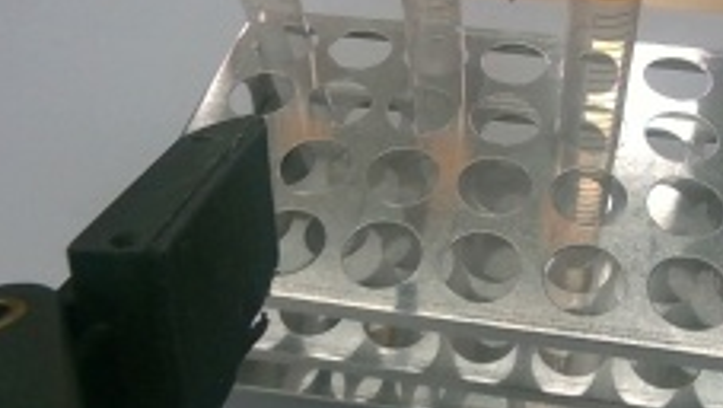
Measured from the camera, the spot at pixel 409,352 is 173 millimetres away.
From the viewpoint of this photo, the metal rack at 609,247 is 155 millimetres away.
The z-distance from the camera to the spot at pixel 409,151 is 181 millimetres.
